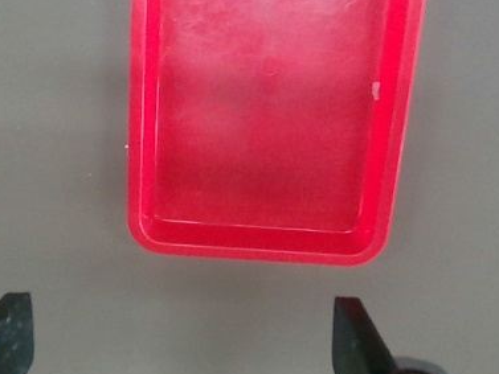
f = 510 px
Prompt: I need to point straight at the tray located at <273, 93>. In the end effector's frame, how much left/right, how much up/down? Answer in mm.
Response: Right by 65 millimetres / up by 47 millimetres.

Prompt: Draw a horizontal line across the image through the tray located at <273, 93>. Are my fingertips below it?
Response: Yes.

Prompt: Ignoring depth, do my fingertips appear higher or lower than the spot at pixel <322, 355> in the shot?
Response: Higher.

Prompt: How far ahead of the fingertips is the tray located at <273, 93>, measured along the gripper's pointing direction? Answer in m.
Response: 0.354 metres.

